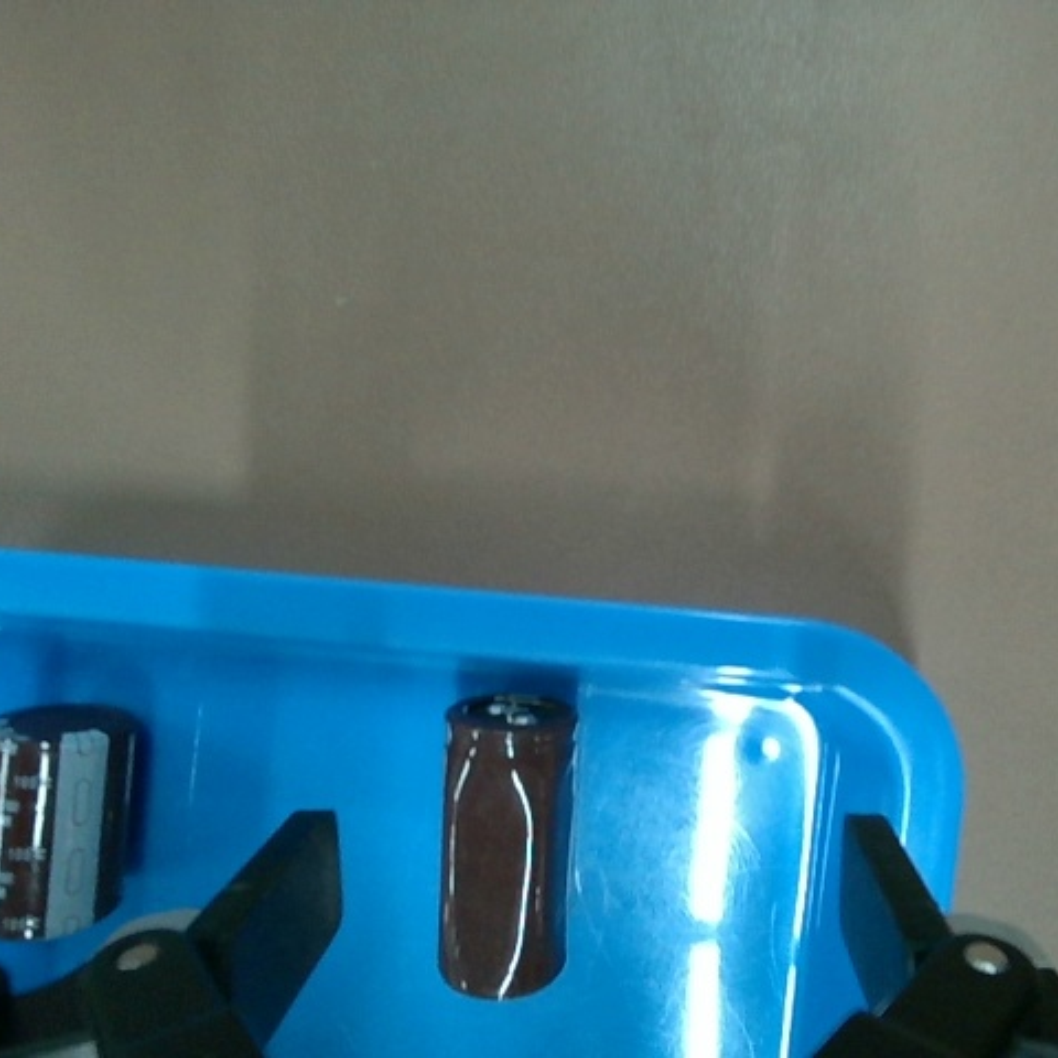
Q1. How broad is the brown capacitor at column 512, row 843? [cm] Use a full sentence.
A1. A grasp on the brown capacitor at column 512, row 843 requires a jaw opening of about 2.7 cm.

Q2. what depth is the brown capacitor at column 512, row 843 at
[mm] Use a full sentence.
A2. The distance between the lens and the brown capacitor at column 512, row 843 is 183 mm.

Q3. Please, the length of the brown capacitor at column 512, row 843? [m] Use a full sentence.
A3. Along its longest axis, the brown capacitor at column 512, row 843 measures 0.066 m.

